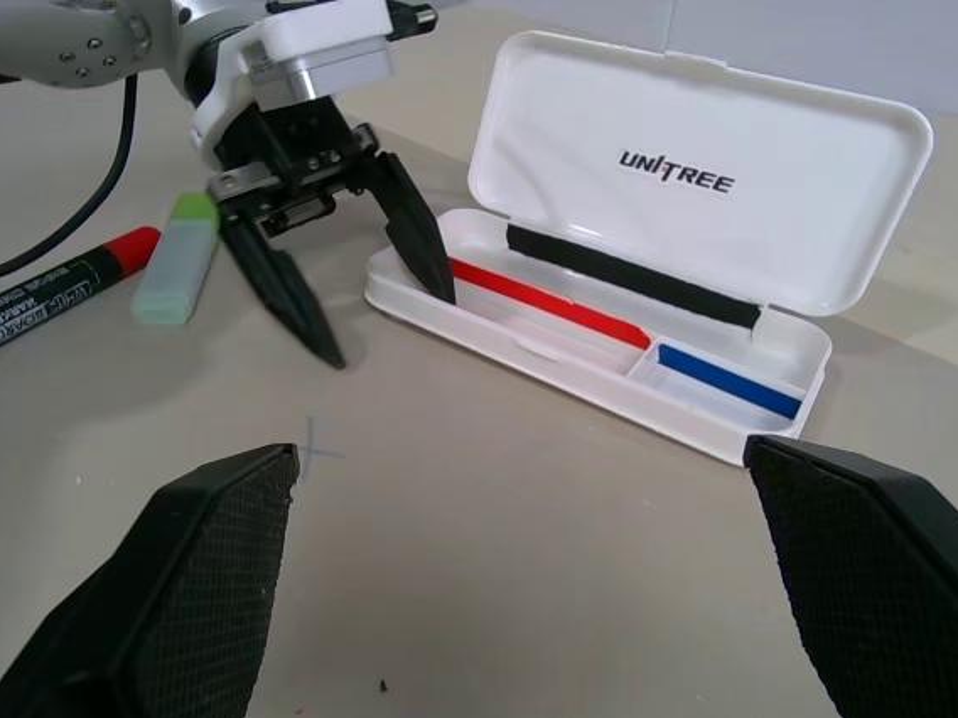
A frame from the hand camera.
How much is the width of the case located at x=759, y=189? Reply in plain English.
My estimate is 20.0 cm.
what depth is the case located at x=759, y=189 at
Reply in plain English.
That's 29.7 cm.
How far away from the viewer does the green highlighter located at x=171, y=282 sit? Reply in plain English.
Maybe 31.8 cm.
